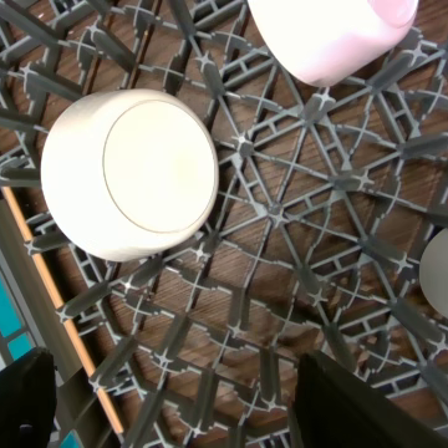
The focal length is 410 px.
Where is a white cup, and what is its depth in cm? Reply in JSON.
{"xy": [130, 172], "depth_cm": 23.3}
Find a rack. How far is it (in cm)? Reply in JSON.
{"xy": [303, 237], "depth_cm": 31.9}
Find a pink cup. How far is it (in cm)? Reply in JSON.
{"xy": [327, 39], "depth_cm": 21.3}
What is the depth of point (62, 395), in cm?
31.8
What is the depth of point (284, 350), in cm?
33.7
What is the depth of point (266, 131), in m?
0.317
